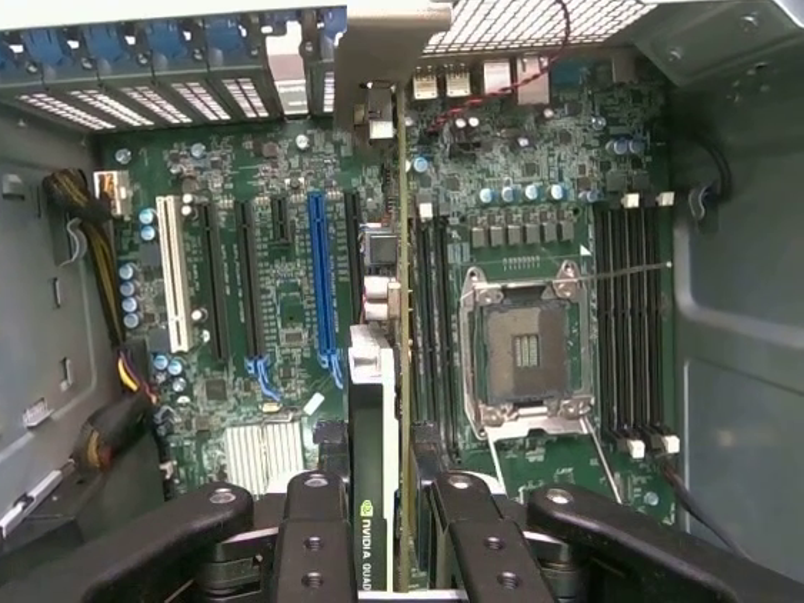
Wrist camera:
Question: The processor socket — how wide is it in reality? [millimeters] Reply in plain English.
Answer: The breadth of the processor socket is about 77 mm.

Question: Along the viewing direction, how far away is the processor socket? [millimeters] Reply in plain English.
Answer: Seen from the camera, the processor socket lies at a depth of 330 mm.

